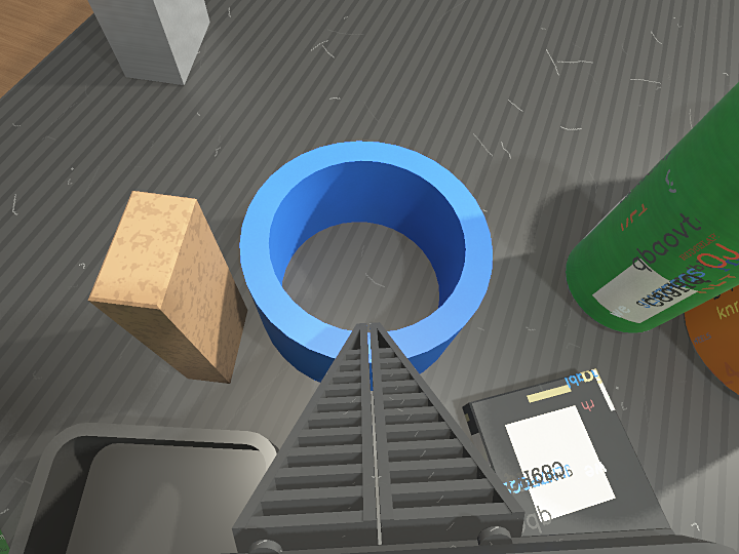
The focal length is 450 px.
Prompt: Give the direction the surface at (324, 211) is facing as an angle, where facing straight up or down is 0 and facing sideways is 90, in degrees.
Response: 90°

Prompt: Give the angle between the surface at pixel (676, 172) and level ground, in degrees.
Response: 90°

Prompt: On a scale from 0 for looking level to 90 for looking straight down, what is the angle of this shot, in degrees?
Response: 64°

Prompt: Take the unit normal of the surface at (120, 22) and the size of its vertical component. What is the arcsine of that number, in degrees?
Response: 0°

